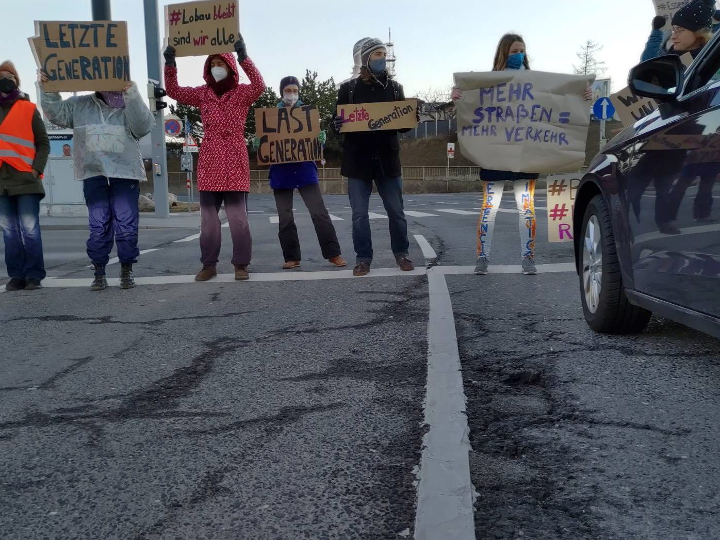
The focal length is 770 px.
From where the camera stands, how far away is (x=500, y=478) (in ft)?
6.88

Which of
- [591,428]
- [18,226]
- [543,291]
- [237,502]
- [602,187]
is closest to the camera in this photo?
[237,502]

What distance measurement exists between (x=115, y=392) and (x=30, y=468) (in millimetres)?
842

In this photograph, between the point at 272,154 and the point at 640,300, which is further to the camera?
the point at 272,154

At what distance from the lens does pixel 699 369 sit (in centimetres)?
322

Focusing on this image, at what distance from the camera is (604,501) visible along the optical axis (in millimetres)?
1952

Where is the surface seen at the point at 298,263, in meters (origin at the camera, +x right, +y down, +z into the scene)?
(-0.59, -0.06, 7.44)

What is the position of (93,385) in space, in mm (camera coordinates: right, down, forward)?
(-1134, 492, 3256)

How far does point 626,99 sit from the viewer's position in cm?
603

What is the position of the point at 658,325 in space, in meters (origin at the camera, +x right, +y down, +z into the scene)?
(1.59, 0.29, 4.09)

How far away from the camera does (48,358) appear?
3.83 meters

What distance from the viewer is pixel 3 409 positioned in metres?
2.94

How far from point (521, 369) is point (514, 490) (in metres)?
1.30

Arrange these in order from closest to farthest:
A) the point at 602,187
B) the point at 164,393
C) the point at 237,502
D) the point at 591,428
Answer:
the point at 237,502 → the point at 591,428 → the point at 164,393 → the point at 602,187

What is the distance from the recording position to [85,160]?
619 cm

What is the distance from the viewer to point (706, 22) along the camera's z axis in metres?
4.53

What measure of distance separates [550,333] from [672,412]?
1369mm

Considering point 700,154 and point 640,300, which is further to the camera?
point 640,300

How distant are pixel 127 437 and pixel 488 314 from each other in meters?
2.57

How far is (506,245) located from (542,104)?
2699mm

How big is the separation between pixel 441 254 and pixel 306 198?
1704 mm

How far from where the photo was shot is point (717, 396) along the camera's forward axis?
112 inches

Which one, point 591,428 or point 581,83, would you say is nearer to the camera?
point 591,428
